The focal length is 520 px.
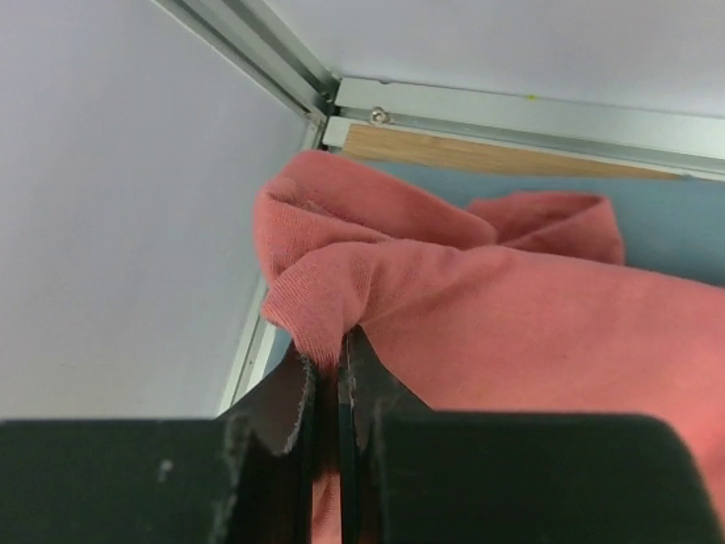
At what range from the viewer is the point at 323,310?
127 mm

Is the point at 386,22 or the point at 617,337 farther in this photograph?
the point at 386,22

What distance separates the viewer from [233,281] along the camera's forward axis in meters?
0.37

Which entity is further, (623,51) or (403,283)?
(623,51)

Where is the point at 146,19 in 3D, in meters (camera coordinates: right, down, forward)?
(-0.112, -0.131, 0.260)

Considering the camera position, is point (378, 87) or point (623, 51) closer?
point (623, 51)

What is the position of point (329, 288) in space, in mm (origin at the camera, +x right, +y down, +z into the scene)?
(-9, 4, 133)

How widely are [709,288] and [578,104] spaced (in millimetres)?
137

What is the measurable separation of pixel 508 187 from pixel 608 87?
0.07 meters

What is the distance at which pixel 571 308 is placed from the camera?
0.20m

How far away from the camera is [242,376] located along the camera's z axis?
0.37 meters

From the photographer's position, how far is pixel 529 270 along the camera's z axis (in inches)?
7.71

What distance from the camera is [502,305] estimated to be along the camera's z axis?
19.0 cm

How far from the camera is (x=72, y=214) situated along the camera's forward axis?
255 mm

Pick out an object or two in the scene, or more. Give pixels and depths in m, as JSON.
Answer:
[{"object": "salmon-red t-shirt", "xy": [515, 335], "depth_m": 0.193}, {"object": "teal-blue t-shirt", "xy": [699, 217], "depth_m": 0.239}]

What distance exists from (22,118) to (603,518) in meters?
0.27

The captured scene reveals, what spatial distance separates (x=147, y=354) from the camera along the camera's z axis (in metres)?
0.32

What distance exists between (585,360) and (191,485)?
0.20 meters
